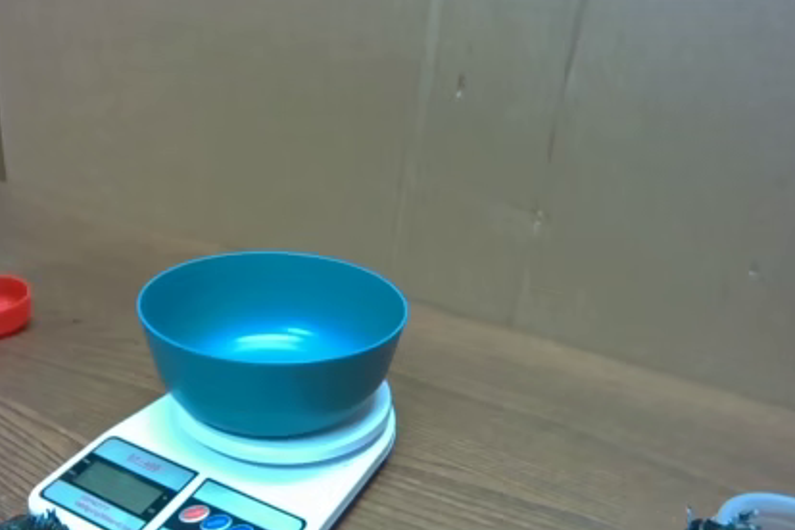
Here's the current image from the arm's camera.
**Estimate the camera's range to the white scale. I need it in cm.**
33.7 cm

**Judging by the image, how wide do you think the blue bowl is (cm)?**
13.6 cm

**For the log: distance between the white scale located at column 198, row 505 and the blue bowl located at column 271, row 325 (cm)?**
16.7 cm

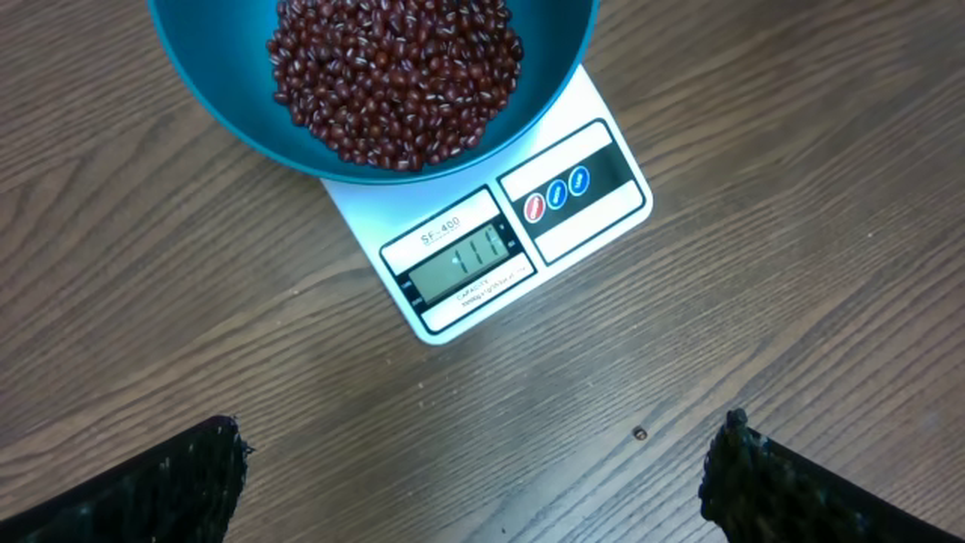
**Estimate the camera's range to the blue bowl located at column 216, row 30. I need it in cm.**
20.6 cm

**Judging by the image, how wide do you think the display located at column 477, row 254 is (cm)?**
2.0 cm

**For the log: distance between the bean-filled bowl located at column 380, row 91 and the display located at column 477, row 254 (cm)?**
9.5 cm

